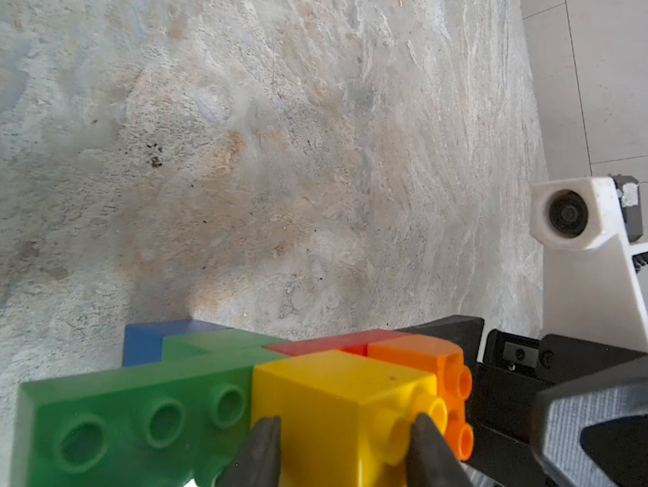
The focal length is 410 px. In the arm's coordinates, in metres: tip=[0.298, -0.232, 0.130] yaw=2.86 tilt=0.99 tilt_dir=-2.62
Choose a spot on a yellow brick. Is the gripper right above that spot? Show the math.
Yellow brick: at (346, 401)
Spot straight below the gripper: (142, 359)
Error right in the image ≈ -0.012 m (measured parallel to the ground, though from here the point appears right of the landing spot)
Error up in the image ≈ 0.010 m (measured parallel to the ground, though from here the point appears below the landing spot)
Image right, in the arm's axes = (cos(yaw), sin(yaw)) = (cos(2.86), sin(2.86)) = (-0.961, 0.278)
Image up, in the arm's axes = (-sin(yaw), cos(yaw)) = (-0.278, -0.961)
Move = error right * image right + error up * image up = -0.012 * (-0.961, 0.278) + 0.010 * (-0.278, -0.961) = (0.009, -0.013) m
New position = tip + move = (0.298, -0.232) + (0.009, -0.013) = (0.307, -0.245) m
Length of the move = sqrt(0.009^2 + (-0.013)^2) = 0.016 m
Lined up (within 0.02 m)? 0.016 < 0.02, so yes
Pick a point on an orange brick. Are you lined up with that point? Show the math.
Orange brick: at (439, 351)
Spot straight below the gripper: (142, 359)
Error right in the image ≈ 0.033 m
Error up in the image ≈ 0.013 m
Image right, in the arm's axes = (cos(yaw), sin(yaw)) = (cos(2.86), sin(2.86)) = (-0.961, 0.278)
Image up, in the arm's axes = (-sin(yaw), cos(yaw)) = (-0.278, -0.961)
Move = error right * image right + error up * image up = 0.033 * (-0.961, 0.278) + 0.013 * (-0.278, -0.961) = (-0.035, -0.003) m
New position = tip + move = (0.298, -0.232) + (-0.035, -0.003) = (0.263, -0.235) m
Length of the move = sqrt((-0.035)^2 + (-0.003)^2) = 0.035 m
Lined up (within 0.02 m)? 0.035 >= 0.02, so no
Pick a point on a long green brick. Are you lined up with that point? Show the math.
Long green brick: at (116, 434)
Spot straight below the gripper: (142, 359)
Error right in the image ≈ -0.043 m
Error up in the image ≈ 0.005 m (measured parallel to the ground, though from here the point appears below the landing spot)
Image right, in the arm's axes = (cos(yaw), sin(yaw)) = (cos(2.86), sin(2.86)) = (-0.961, 0.278)
Image up, in the arm's axes = (-sin(yaw), cos(yaw)) = (-0.278, -0.961)
Move = error right * image right + error up * image up = -0.043 * (-0.961, 0.278) + 0.005 * (-0.278, -0.961) = (0.040, -0.017) m
New position = tip + move = (0.298, -0.232) + (0.040, -0.017) = (0.338, -0.249) m
Length of the move = sqrt(0.040^2 + (-0.017)^2) = 0.043 m
Lined up (within 0.02 m)? 0.043 >= 0.02, so no
